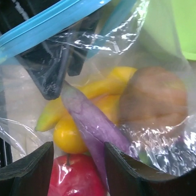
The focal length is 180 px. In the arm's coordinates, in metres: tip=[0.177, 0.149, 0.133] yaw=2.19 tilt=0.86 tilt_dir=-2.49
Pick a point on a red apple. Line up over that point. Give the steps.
Red apple: pixel (77, 179)
Going straight down, the gripper lands at: (78, 139)
Error right in the picture ≈ -0.001 m
Error up in the picture ≈ -0.037 m
Picture right, in the arm's axes = (cos(yaw), sin(yaw)) = (cos(2.19), sin(2.19)) = (-0.580, 0.814)
Picture up, in the arm's axes = (-sin(yaw), cos(yaw)) = (-0.814, -0.580)
Move = error right · picture right + error up · picture up = -0.001 · (-0.580, 0.814) + (-0.037) · (-0.814, -0.580) = (0.031, 0.021) m
Target = tip + move = (0.177, 0.149) + (0.031, 0.021) = (0.208, 0.170) m
Distance to move = √(0.031² + 0.021²) = 0.037 m
Lined up before the move (within 0.02 m)? 0.037 ≥ 0.02, so no
